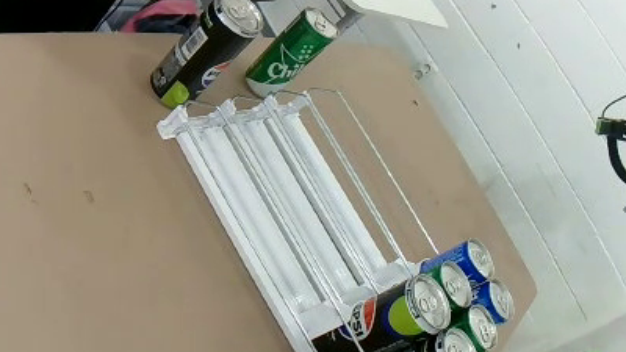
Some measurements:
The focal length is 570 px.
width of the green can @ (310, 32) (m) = 0.048
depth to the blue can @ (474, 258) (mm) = 615
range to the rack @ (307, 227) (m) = 0.654
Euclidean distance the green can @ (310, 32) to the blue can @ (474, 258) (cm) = 32.1
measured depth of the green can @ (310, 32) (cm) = 64.5
